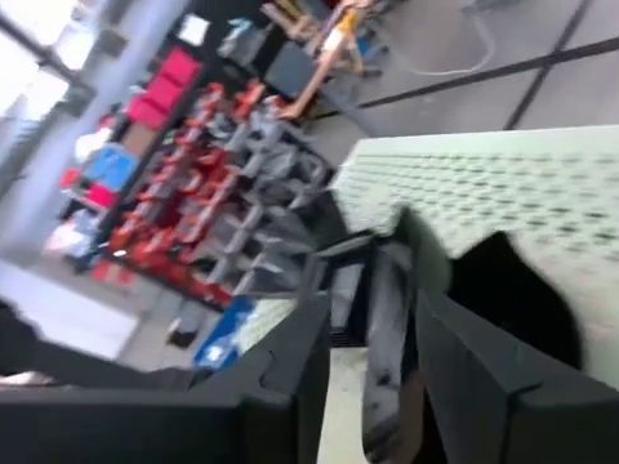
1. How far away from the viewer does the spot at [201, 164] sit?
approx. 2.048 metres
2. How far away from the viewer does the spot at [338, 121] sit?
approx. 3.154 metres
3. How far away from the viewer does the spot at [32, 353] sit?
approx. 0.505 metres
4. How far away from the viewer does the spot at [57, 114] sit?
approx. 3.741 metres
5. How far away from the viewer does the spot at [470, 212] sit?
approx. 0.212 metres
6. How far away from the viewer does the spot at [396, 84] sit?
approx. 3.224 metres
